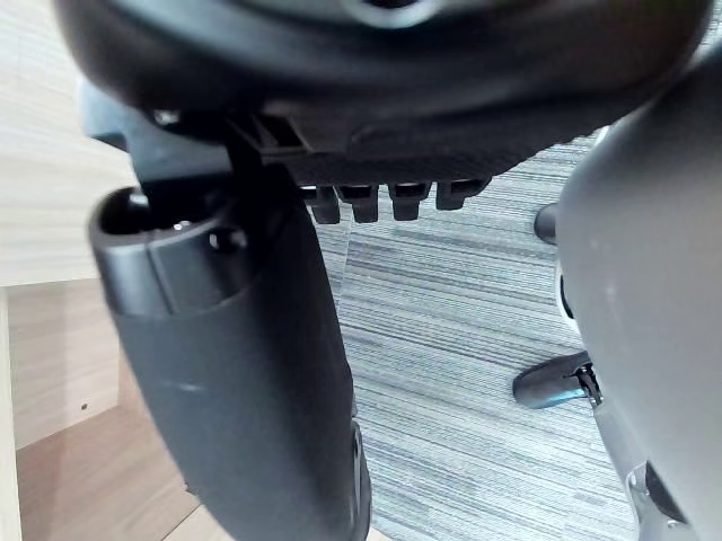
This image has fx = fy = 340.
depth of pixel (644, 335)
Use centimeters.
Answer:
About 8.0 centimeters.
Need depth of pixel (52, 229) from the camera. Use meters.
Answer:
Approximately 0.297 meters.
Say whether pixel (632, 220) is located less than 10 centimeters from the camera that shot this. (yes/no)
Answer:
Yes
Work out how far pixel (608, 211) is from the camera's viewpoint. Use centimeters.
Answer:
8.1 centimeters.
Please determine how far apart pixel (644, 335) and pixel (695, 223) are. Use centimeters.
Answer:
About 2.9 centimeters, straight-line.
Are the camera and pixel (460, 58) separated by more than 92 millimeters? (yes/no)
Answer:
No
